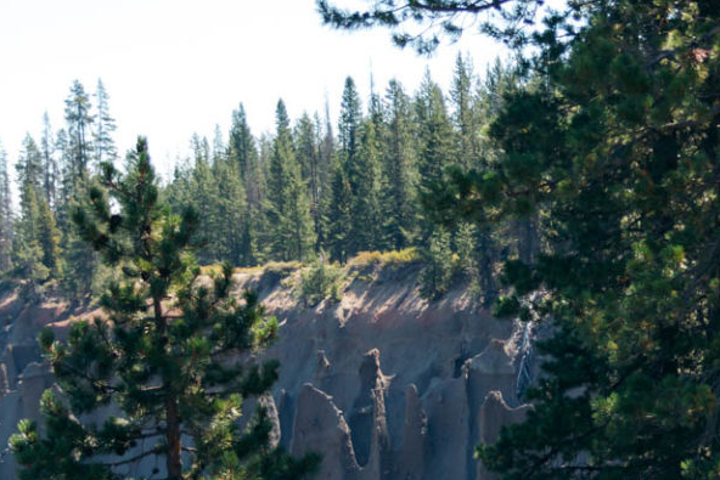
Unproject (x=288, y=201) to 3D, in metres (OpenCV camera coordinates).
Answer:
(-4.05, -2.22, 74.12)

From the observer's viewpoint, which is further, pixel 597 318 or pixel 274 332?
pixel 274 332

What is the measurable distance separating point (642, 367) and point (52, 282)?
233ft

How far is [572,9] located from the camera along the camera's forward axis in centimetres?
1109

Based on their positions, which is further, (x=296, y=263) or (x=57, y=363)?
(x=296, y=263)

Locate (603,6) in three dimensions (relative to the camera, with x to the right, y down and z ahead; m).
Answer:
(2.24, -2.14, 11.23)

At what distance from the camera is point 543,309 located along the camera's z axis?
37.8 ft

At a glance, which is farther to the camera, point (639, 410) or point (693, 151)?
point (693, 151)

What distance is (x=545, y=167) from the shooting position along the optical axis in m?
9.66

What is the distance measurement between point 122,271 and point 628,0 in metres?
5.14

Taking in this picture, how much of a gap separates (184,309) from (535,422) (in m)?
3.42

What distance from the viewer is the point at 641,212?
32.0ft

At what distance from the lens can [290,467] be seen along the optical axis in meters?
11.7

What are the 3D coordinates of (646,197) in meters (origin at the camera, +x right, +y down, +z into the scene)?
(2.20, -0.34, 9.30)

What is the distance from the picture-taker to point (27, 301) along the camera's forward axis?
251 feet

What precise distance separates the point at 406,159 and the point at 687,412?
64.3 m

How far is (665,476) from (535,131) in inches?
132

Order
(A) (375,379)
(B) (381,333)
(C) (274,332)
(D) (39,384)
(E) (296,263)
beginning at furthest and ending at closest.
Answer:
(E) (296,263) > (B) (381,333) > (D) (39,384) > (A) (375,379) > (C) (274,332)

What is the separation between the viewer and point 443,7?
10265 mm

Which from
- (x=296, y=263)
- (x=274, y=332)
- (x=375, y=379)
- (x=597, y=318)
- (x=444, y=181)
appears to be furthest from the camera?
(x=296, y=263)

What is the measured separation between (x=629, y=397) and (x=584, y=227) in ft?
8.17

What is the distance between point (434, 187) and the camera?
10017mm

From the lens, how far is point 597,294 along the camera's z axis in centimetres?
943
